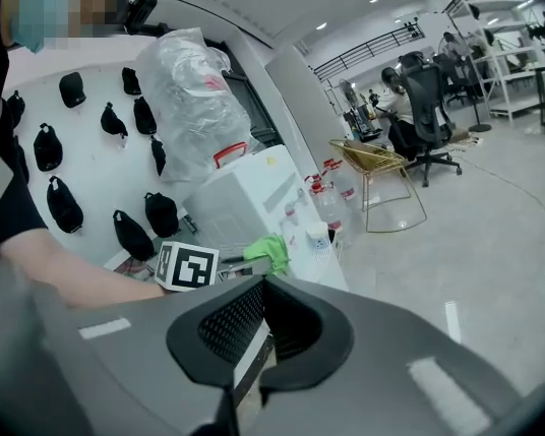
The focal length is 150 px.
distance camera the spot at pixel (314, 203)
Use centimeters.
The spot at pixel (314, 203) sits about 101.8 cm away.
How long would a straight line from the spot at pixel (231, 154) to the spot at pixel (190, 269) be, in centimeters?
About 31.2 cm, straight-line.
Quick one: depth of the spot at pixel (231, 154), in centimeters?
Depth: 38.5 cm.
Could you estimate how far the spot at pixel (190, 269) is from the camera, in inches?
Close to 7.4 in.
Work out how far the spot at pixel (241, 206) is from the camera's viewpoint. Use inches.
The depth is 12.9 in.
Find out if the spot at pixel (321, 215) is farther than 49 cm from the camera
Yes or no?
Yes.
